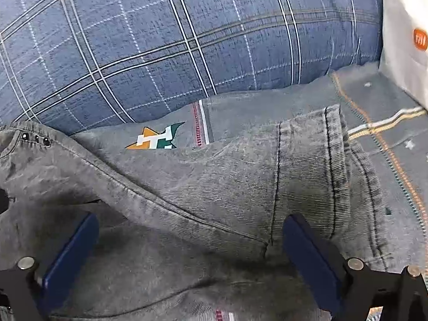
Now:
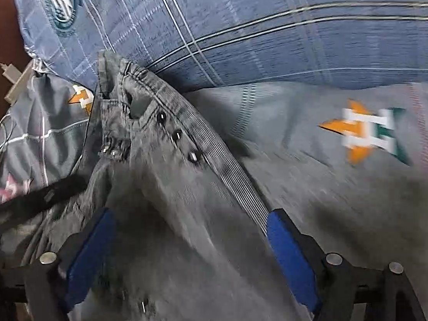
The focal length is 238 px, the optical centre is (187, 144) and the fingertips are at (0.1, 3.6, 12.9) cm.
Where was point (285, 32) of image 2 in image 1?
[87, 90]
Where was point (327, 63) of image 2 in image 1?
[123, 106]
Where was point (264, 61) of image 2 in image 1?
[78, 115]
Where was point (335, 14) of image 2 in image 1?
[121, 68]
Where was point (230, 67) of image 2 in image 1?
[56, 124]
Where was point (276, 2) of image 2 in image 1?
[78, 69]
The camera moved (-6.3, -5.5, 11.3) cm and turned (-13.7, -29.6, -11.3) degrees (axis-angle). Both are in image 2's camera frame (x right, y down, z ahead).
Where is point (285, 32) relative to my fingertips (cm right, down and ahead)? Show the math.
Same point in image 1: (87, 90)
Lens distortion: too large to triangulate
Depth ≈ 25.5 cm
Right of the camera ≈ 12.2 cm
Down from the camera ≈ -14.0 cm
From the fingertips = (right, down, depth) - fingertips = (12.2, -14.0, 25.5) - (0.1, 3.6, 12.9) = (12.1, -17.6, 12.6) cm
If I closed now, would that point be between the fingertips? no
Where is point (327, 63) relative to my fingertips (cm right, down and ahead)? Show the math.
Same point in image 1: (123, 106)
Lens distortion: too large to triangulate
Depth ≈ 26.0 cm
Right of the camera ≈ 18.4 cm
Down from the camera ≈ -10.6 cm
From the fingertips = (right, down, depth) - fingertips = (18.4, -10.6, 26.0) - (0.1, 3.6, 12.9) = (18.3, -14.2, 13.1) cm
If I closed now, would that point be between the fingertips? no
